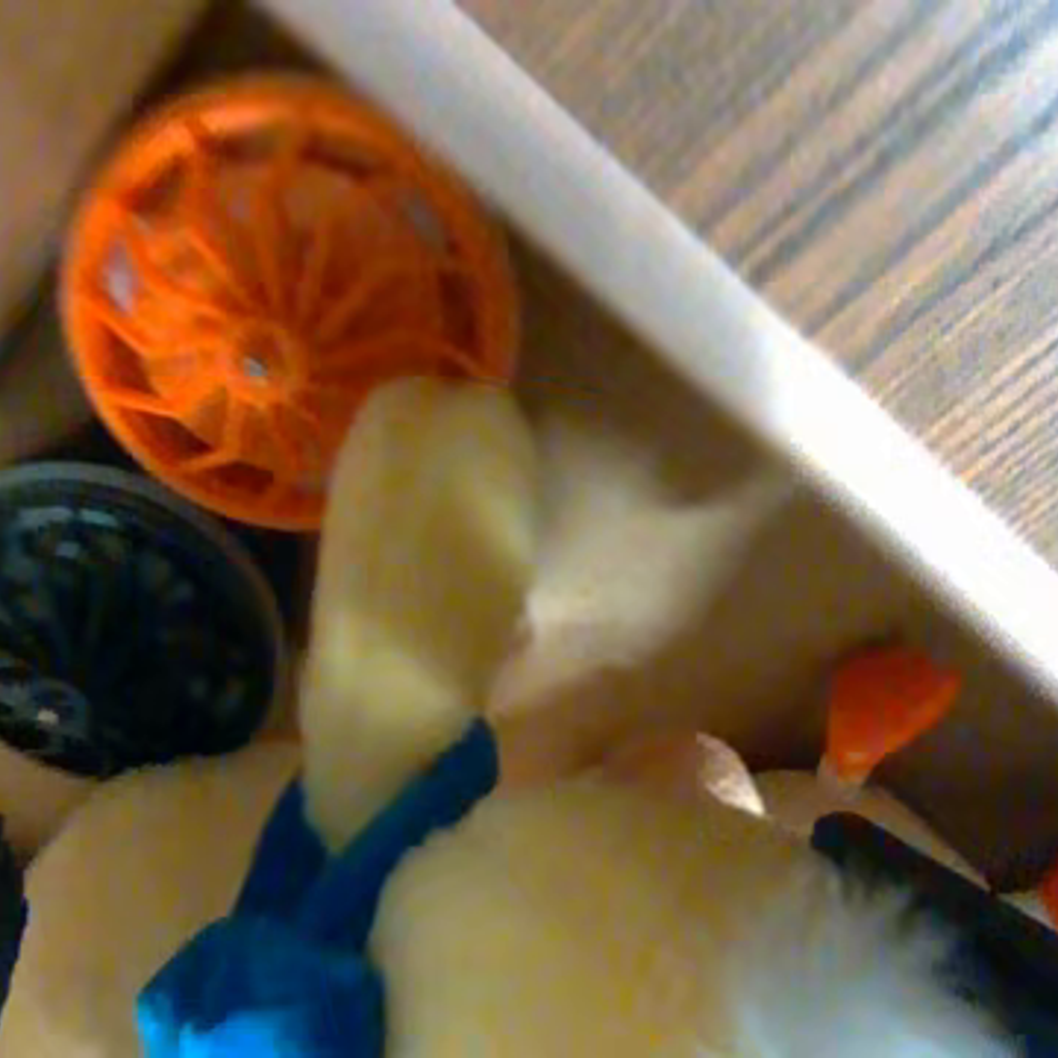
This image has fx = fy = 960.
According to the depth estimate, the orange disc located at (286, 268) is four inches from the camera.
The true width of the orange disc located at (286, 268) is two inches.
